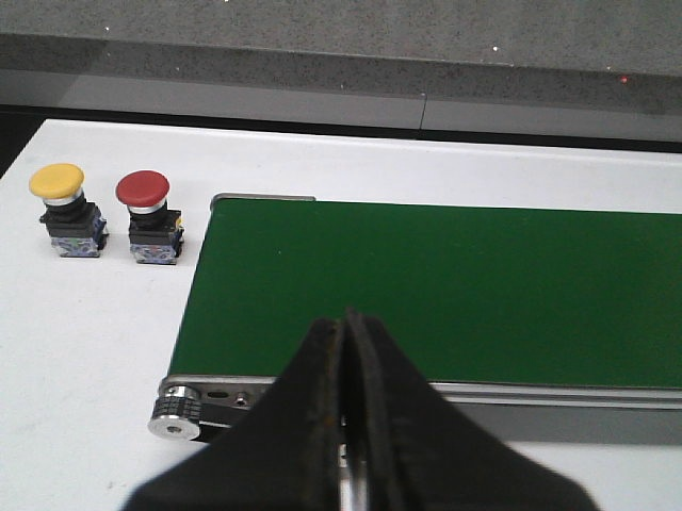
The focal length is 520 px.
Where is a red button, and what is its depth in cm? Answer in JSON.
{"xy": [143, 188], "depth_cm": 39.7}
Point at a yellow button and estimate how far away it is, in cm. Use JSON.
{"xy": [60, 180], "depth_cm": 39.9}
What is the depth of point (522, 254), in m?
0.37
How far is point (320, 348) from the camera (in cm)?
10.0
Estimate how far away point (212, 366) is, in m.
0.30
